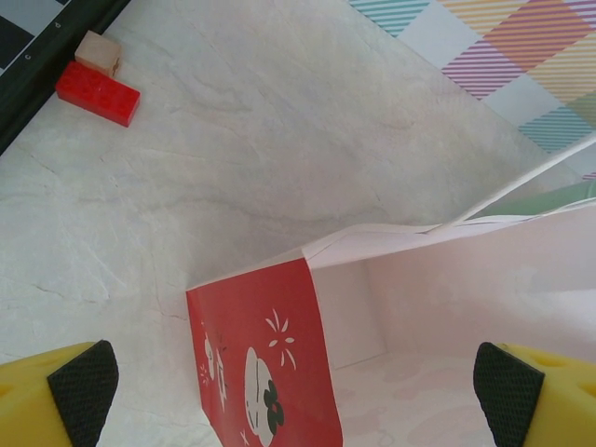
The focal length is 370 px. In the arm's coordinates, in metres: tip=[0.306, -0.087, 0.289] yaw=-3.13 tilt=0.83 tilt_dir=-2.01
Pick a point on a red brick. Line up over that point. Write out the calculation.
Red brick: at (98, 90)
Going straight down, the gripper lands at: (163, 337)
Offset right in the image ≈ -0.079 m
Offset up in the image ≈ 0.218 m
Image right, in the arm's axes = (cos(yaw), sin(yaw)) = (cos(-3.13), sin(-3.13)) = (-1.000, -0.012)
Image up, in the arm's axes = (-sin(yaw), cos(yaw)) = (0.012, -1.000)
Move = offset right × image right + offset up × image up = -0.079 × (-1.000, -0.012) + 0.218 × (0.012, -1.000) = (0.082, -0.217) m
New position = tip + move = (0.306, -0.087) + (0.082, -0.217) = (0.388, -0.304) m
Length of the move = √(0.082² + (-0.217)²) = 0.232 m
Lined up before moving (within 0.02 m)? 0.232 ≥ 0.02, so no
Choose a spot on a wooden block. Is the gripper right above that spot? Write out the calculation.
Wooden block: at (98, 51)
Going straight down, the gripper lands at: (163, 337)
Offset right in the image ≈ -0.084 m
Offset up in the image ≈ 0.250 m
Image right, in the arm's axes = (cos(yaw), sin(yaw)) = (cos(-3.13), sin(-3.13)) = (-1.000, -0.012)
Image up, in the arm's axes = (-sin(yaw), cos(yaw)) = (0.012, -1.000)
Move = offset right × image right + offset up × image up = -0.084 × (-1.000, -0.012) + 0.250 × (0.012, -1.000) = (0.087, -0.249) m
New position = tip + move = (0.306, -0.087) + (0.087, -0.249) = (0.393, -0.336) m
Length of the move = √(0.087² + (-0.249)²) = 0.264 m
Lined up (within 0.02 m)? 0.264 ≥ 0.02, so no
